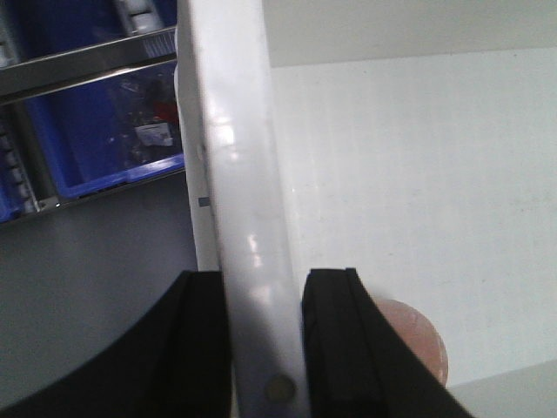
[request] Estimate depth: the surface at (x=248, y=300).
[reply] About 0.083 m.
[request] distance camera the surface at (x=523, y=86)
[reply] About 0.360 m from the camera.
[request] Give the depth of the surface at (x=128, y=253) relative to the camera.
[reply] Looks like 1.137 m.
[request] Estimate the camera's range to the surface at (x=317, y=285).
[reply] Close to 0.095 m.
